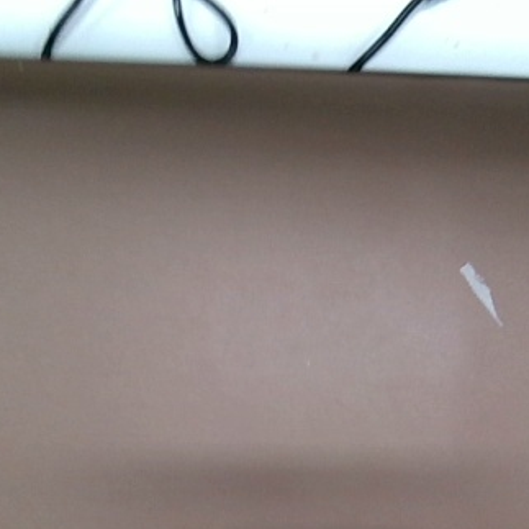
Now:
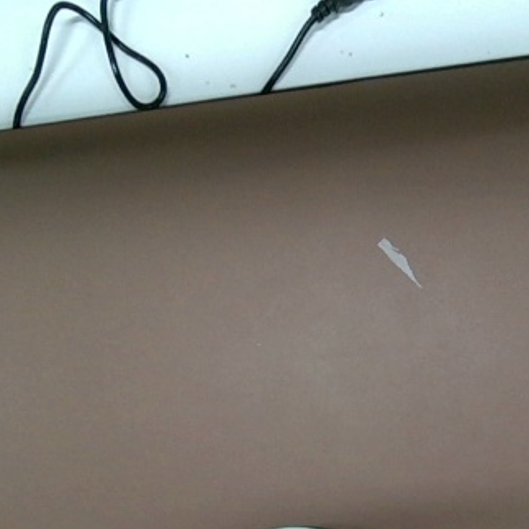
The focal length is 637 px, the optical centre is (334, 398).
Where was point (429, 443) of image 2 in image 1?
[486, 500]
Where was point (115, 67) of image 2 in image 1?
[178, 8]
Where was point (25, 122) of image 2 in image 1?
[57, 54]
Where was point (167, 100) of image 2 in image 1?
[236, 60]
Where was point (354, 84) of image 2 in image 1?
[457, 81]
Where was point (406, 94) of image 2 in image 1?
[515, 103]
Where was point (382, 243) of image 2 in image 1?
[465, 268]
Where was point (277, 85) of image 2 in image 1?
[368, 66]
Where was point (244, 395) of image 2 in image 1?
[283, 419]
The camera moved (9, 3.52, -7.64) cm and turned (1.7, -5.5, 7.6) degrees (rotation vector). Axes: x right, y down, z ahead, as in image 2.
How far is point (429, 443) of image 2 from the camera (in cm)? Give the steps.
Match in image 1: (486, 500)
Lens distortion: small
Without the rotation = (486, 500) rotated by (-1.7, 5.5, -7.6) degrees = (567, 497)
Disparity in x = 567 - 429 = 138 px
Pixels from centre = 567 - 334 = 233 px
Depth = (focal length * move right - pixels from centre * move ahead) / disparity = (637 * 9 - 233 * (-7.64)) / 138 = (5733 - (-1780.12)) / 138 = 7513.12 / 138 = 54.4 cm
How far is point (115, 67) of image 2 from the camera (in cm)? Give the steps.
Match in image 1: (178, 8)
Lens distortion: too large to triangulate
Depth ~ 57.4 cm
